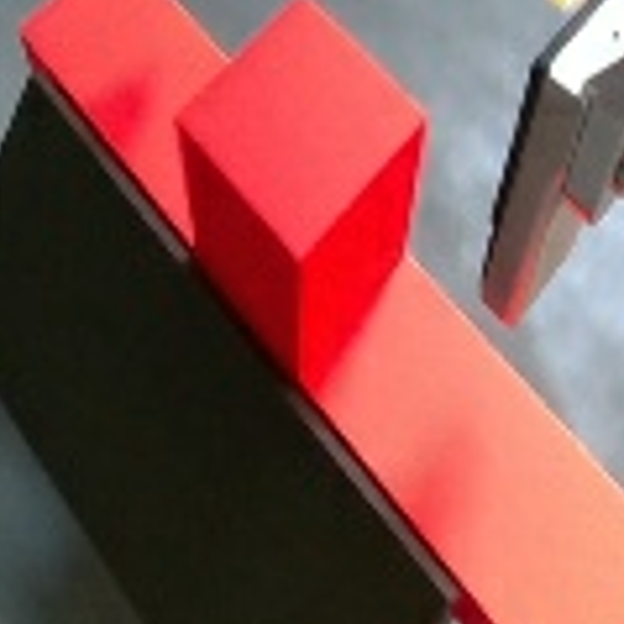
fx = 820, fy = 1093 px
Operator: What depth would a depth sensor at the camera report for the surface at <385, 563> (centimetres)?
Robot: ~14.3 cm
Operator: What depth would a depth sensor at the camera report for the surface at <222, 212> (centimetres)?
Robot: ~14.0 cm
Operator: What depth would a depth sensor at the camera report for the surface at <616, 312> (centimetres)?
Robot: ~39.7 cm
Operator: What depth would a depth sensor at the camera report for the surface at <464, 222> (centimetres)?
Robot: ~41.1 cm
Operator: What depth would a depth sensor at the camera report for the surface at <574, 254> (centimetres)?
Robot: ~40.7 cm
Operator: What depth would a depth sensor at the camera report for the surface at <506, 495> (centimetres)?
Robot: ~14.9 cm
